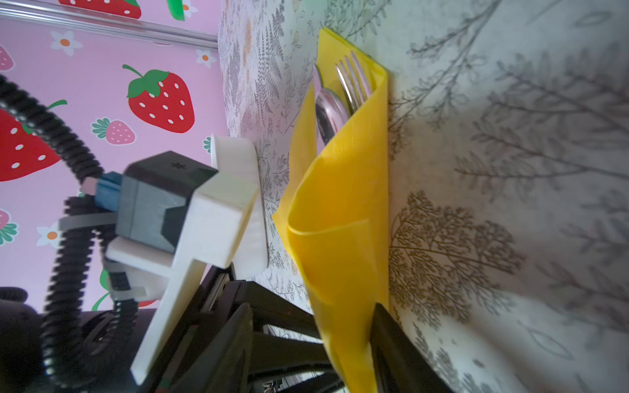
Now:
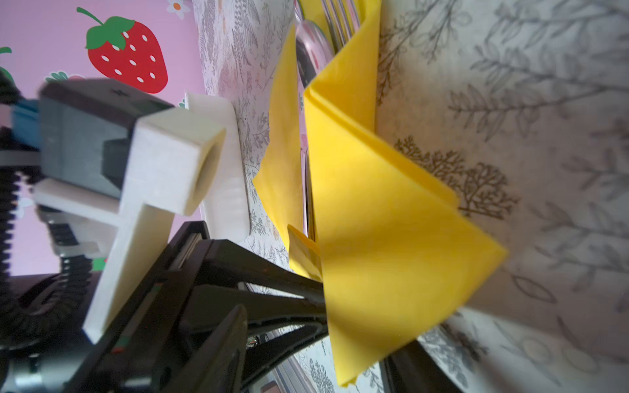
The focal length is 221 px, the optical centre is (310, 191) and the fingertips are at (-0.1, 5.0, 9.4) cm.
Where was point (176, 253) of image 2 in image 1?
[207, 294]
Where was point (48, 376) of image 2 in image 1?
out of view
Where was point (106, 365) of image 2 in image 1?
out of view
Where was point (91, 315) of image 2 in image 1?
[138, 357]
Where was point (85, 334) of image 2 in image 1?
[132, 375]
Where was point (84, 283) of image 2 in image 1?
[130, 324]
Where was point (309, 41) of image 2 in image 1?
[329, 108]
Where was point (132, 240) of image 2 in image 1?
[179, 290]
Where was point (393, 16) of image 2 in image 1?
[400, 90]
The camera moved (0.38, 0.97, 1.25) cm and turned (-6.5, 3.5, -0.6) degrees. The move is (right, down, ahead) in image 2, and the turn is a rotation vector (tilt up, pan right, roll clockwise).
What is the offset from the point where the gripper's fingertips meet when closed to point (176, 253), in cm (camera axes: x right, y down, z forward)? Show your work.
Match in image 1: (207, 294)
Lens distortion: small
With the camera's turn undone = (207, 294) rotated by (6.5, -3.5, 0.6) degrees = (194, 266)
Parallax in x = 194 − 176 = 18 px
Pixels from centre = 194 − 310 = -116 px
Depth = (focal length × move right − pixels from centre × move ahead) / parallax = (221 × 0.38 − (-116) × 1.25) / 18 = (83.98 − (-145)) / 18 = 228.98 / 18 = 12.7 cm
Right of the camera ≈ -7.8 cm
Down from the camera ≈ 3.4 cm
Offset = (right, down, depth) − fingertips = (-7.8, 3.4, 12.7) − (-0.1, 5.0, 9.4) = (-7.7, -1.6, 3.3) cm
Between the fingers? no
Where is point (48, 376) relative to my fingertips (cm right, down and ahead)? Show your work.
Match in image 1: out of view, so can't triangulate
Estimated depth ≈ 9.2 cm
Right of the camera ≈ -10.9 cm
Down from the camera ≈ 7.2 cm
Offset = (right, down, depth) − fingertips = (-10.9, 7.2, 9.2) − (-0.1, 5.0, 9.4) = (-10.8, 2.2, -0.2) cm
Between the fingers? no
